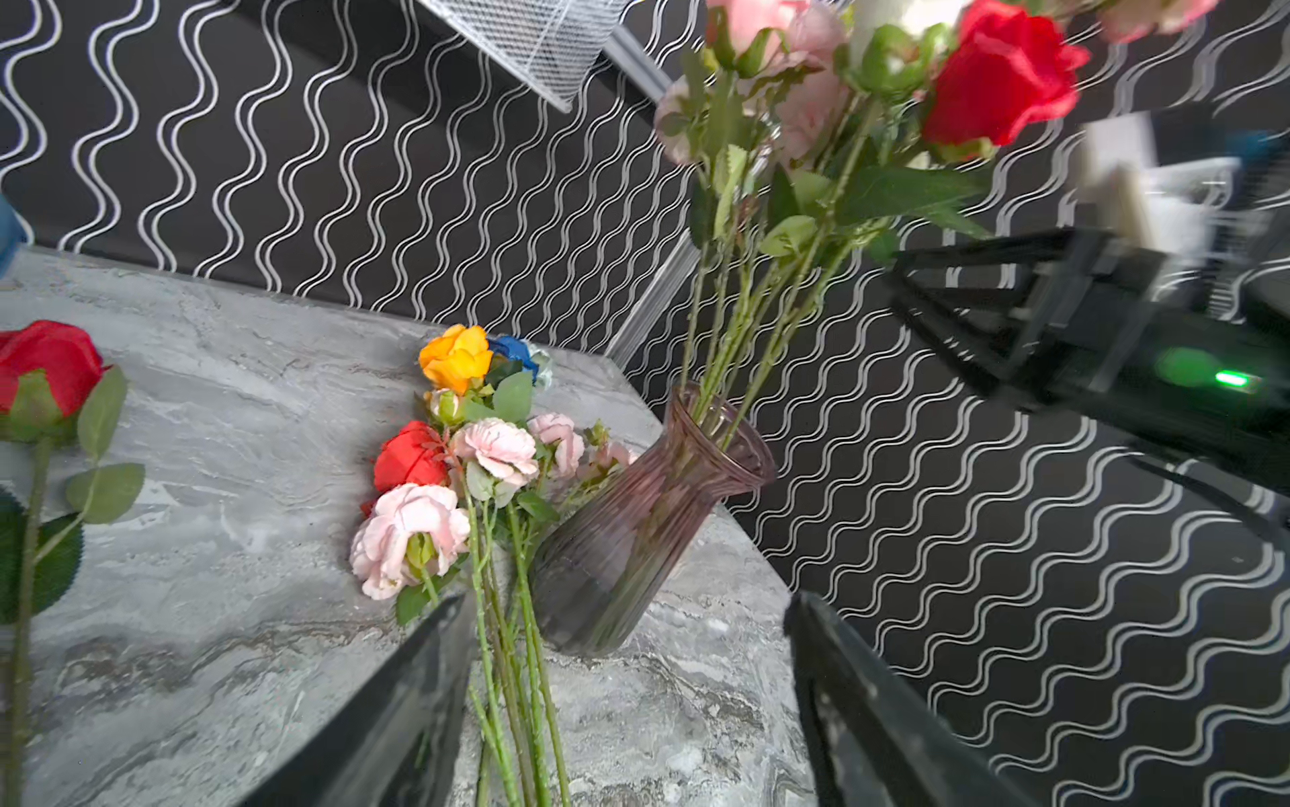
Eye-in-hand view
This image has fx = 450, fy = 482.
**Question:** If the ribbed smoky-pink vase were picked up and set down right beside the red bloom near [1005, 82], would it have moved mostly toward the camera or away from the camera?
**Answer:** Toward the camera.

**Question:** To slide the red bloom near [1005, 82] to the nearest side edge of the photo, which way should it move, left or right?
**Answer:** Right.

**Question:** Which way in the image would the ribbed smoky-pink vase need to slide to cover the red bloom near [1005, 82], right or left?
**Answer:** Right.

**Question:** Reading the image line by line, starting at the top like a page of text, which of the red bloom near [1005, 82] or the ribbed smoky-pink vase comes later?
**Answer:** The ribbed smoky-pink vase.

